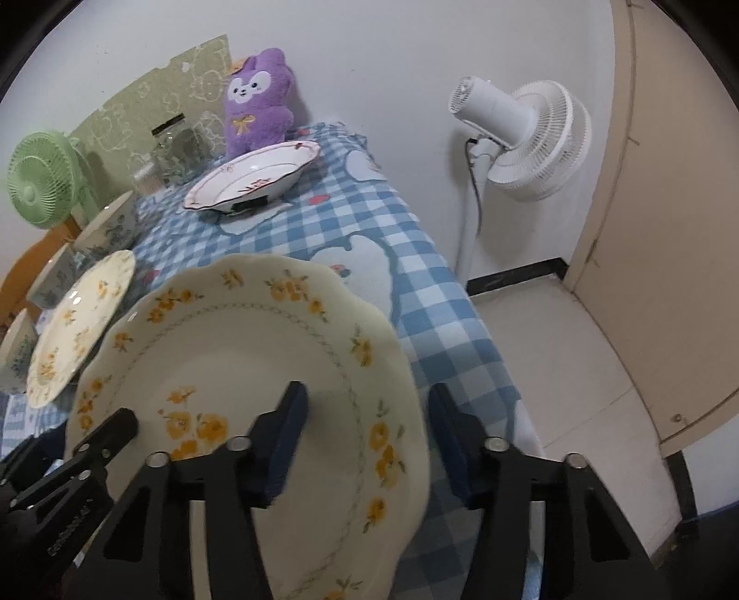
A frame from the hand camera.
- point (178, 455)/the white fan located at (522, 134) closer to camera: point (178, 455)
- point (451, 245) or point (382, 250) in front: point (382, 250)
- depth of point (519, 339): 935 mm
- point (544, 133) range from camera: 348 mm
- range the white fan located at (522, 134) to point (372, 243): 444 mm
- nearer the camera, point (566, 285) or point (372, 243): point (372, 243)
